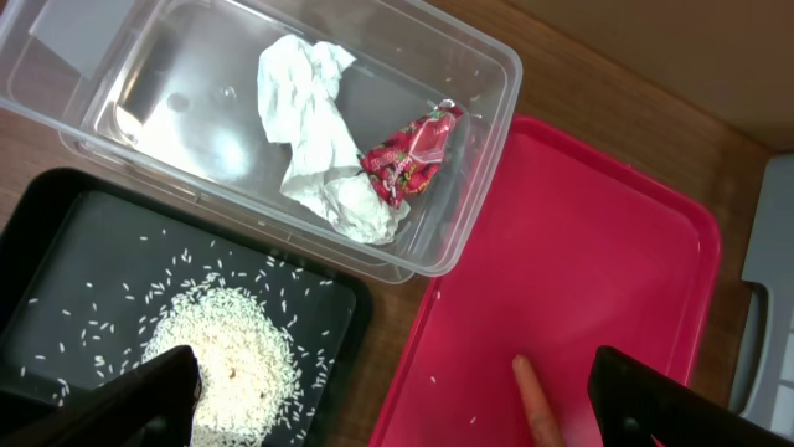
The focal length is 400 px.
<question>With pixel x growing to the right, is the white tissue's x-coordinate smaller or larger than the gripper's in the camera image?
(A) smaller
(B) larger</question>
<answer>A</answer>
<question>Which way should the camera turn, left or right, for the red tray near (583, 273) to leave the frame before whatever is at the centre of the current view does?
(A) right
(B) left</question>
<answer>B</answer>
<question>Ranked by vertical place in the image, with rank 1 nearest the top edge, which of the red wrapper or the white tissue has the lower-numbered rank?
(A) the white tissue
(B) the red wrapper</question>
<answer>A</answer>
